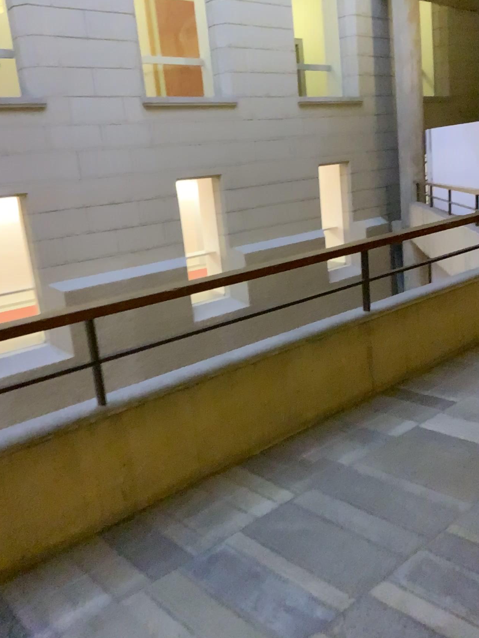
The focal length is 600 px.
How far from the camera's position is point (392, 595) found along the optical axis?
196 centimetres

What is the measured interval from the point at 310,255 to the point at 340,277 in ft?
1.41

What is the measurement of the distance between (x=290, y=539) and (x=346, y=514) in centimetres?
28

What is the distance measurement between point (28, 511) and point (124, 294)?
0.96 metres

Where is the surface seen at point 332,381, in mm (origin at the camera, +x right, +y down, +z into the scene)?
(544, 368, 3513)

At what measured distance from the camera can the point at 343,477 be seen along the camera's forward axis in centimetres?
274

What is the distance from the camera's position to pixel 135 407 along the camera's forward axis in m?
2.64

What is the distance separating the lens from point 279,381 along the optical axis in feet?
10.5

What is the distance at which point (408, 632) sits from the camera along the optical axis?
1807mm

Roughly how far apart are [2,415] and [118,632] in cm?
96

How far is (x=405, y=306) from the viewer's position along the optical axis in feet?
13.0

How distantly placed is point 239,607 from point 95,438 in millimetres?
917

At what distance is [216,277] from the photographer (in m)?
2.93

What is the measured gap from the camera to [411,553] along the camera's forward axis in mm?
2168

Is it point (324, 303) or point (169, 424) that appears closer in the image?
point (169, 424)

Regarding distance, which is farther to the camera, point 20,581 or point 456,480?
point 456,480

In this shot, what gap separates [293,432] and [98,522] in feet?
3.87

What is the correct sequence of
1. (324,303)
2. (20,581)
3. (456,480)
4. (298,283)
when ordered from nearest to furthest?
(20,581)
(456,480)
(298,283)
(324,303)

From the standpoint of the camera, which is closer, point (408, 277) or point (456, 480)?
point (456, 480)

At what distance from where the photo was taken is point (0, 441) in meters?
2.26

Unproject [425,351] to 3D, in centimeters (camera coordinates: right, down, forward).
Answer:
(127, 22, 409)

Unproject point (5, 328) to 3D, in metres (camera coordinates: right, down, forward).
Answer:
(-0.90, 0.04, 2.31)

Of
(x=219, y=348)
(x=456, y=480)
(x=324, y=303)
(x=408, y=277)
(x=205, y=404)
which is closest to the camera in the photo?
(x=456, y=480)
